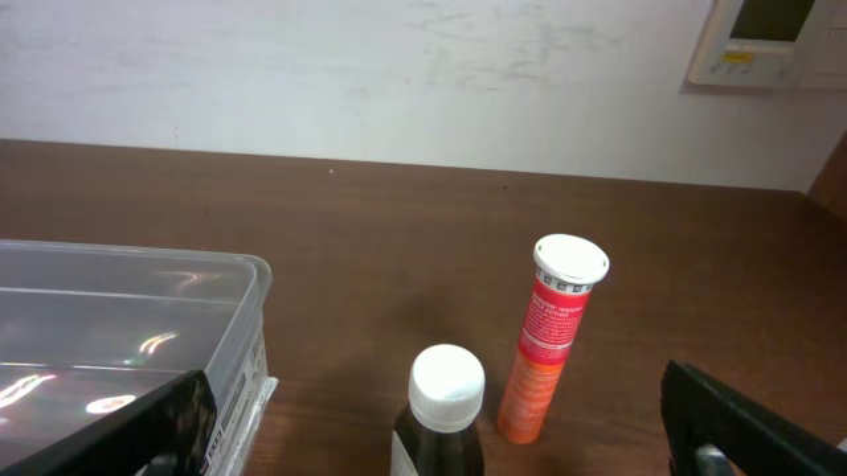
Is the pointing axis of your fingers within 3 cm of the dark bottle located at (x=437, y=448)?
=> Nope
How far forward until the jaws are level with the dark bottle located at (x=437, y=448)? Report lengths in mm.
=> 46 mm
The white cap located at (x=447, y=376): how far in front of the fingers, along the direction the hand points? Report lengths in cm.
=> 6 cm
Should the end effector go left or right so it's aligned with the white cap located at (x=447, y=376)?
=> Right
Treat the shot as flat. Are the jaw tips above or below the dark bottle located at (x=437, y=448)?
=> Above
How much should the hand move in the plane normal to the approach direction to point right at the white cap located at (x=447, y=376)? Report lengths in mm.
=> Right by 11 mm; down by 46 mm
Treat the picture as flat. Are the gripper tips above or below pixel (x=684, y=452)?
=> Above
